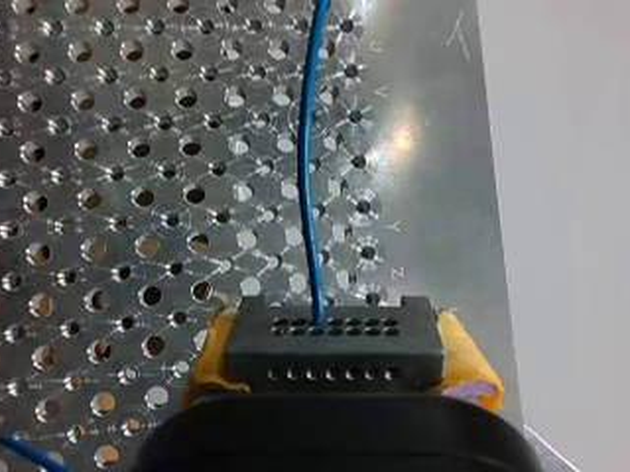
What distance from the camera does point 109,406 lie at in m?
0.229

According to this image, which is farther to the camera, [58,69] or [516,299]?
[516,299]

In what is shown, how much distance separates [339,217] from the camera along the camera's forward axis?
0.252 m

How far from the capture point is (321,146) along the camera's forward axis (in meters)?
0.254

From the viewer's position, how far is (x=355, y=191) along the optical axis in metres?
0.254

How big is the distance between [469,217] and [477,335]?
0.052 metres

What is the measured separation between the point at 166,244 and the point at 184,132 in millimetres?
47

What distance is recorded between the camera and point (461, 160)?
26.3 cm

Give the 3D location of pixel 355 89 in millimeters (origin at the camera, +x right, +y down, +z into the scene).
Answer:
(18, -64, 259)

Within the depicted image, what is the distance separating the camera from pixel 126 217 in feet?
0.780

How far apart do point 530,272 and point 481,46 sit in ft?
0.345

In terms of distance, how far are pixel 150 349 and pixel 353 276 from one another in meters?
0.087

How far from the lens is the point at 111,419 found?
228 mm

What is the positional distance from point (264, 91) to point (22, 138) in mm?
97

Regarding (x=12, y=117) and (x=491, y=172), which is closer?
(x=12, y=117)

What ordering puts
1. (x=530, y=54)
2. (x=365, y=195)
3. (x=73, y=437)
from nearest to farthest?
(x=73, y=437), (x=365, y=195), (x=530, y=54)

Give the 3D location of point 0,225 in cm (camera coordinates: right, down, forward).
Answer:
(-12.0, -0.4, 23.0)

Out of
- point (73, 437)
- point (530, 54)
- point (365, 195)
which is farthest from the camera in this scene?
point (530, 54)

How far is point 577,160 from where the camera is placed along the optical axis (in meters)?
0.278

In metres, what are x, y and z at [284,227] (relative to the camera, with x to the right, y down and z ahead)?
(-0.013, -0.004, 0.247)

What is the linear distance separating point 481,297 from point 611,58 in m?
0.136

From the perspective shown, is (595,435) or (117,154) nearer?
(117,154)

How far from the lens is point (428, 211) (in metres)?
0.258
